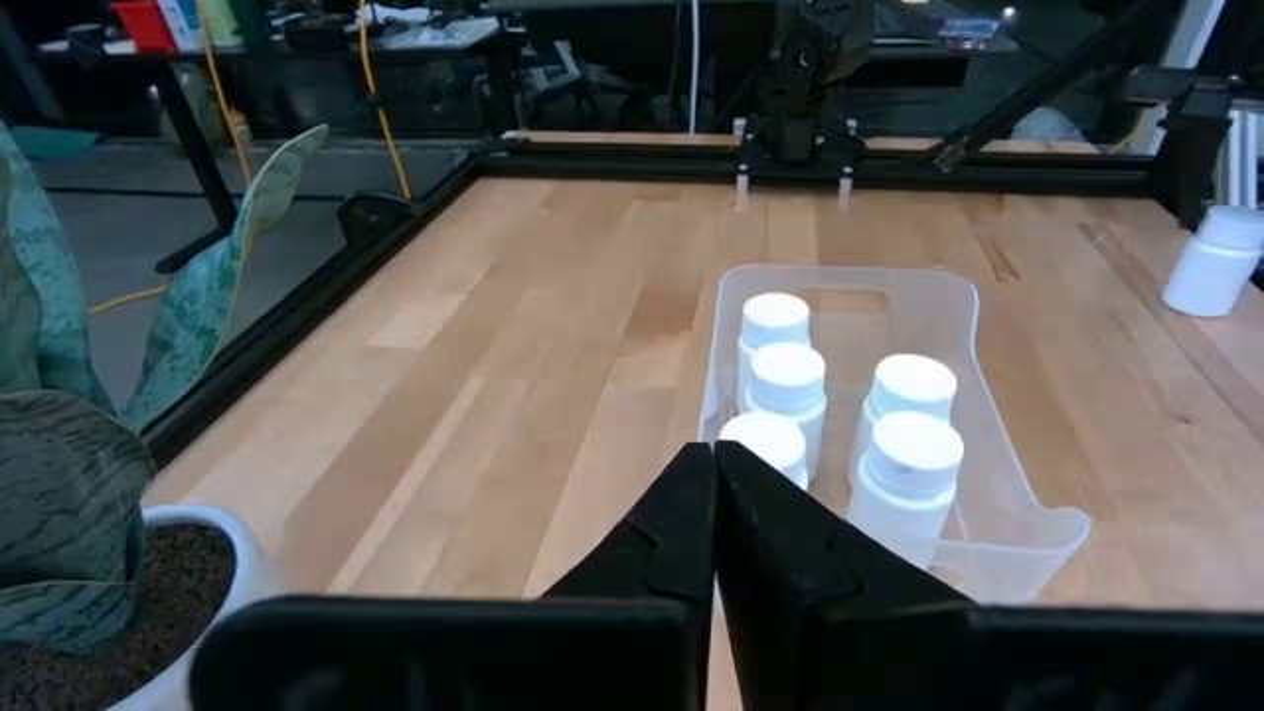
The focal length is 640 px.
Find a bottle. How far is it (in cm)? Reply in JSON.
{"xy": [911, 461], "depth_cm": 25.4}
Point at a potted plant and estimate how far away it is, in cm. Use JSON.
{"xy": [125, 575], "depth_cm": 21.0}
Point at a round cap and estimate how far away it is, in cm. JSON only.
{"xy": [775, 313], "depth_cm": 34.8}
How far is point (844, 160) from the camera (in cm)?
66.7
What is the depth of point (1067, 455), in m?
0.354
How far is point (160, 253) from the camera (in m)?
2.631
